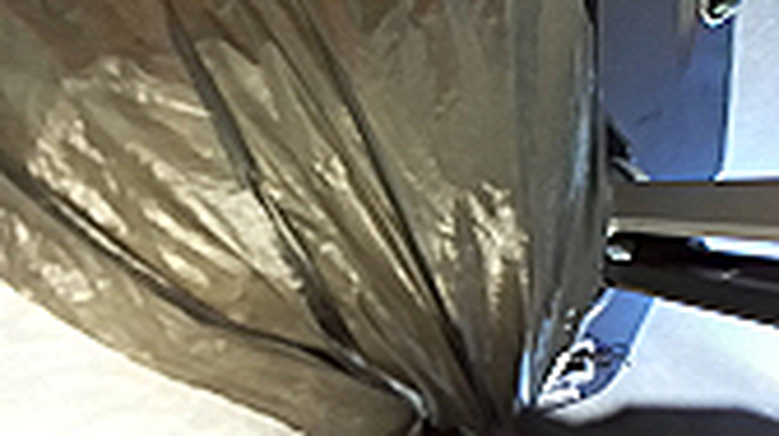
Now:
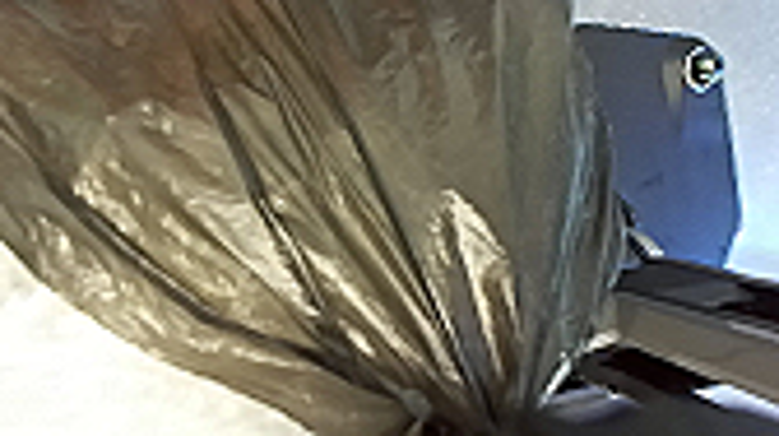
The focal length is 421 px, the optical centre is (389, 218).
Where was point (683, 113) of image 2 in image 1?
[691, 48]
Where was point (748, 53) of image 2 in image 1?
out of view
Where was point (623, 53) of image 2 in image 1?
out of view
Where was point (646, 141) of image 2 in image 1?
[651, 74]
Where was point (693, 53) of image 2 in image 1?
out of view
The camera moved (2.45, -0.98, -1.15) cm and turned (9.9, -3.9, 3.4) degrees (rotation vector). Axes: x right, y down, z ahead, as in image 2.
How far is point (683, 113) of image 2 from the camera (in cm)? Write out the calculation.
Match in image 1: (691, 48)
Lens distortion: small
Without the rotation = (691, 48) rotated by (-9.9, 3.9, -3.4) degrees = (709, 104)
Disparity in x = 709 - 683 = 26 px
Pixels from centre = 709 - 389 = 320 px
Depth = (focal length * move right - pixels from centre * move ahead) / disparity = (421 * 2.45 - 320 * (-1.15)) / 26 = (1031.45 - (-368)) / 26 = 1399.45 / 26 = 53.8 cm
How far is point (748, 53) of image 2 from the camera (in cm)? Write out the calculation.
Match in image 1: out of view, so can't triangulate
Depth ~ 97.2 cm
